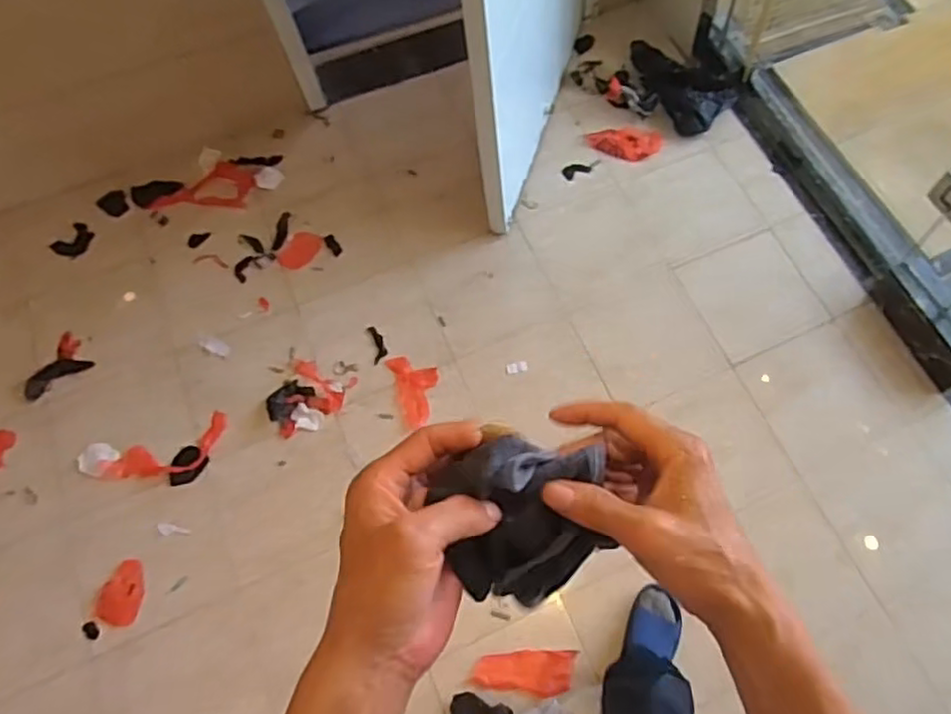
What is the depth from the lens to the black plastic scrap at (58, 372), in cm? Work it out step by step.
Edges: (25, 398), (90, 360)
Real span across the view ≈ 17.8 cm
Span in pixels = √((90 − 25)² + (398 − 360)²) = 75 px
Focal length ≈ 670 px
Depth = focal length × real span / span in pixels = 670 × 17.8 / 75 = 159.0 cm
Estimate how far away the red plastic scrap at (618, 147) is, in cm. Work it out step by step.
Edges: (584, 137), (661, 147)
Real span across the view ≈ 21.4 cm
Span in pixels = √((661 − 584)² + (147 − 137)²) = 78 px
Depth = focal length × real span / span in pixels = 670 × 21.4 / 78 = 183.8 cm
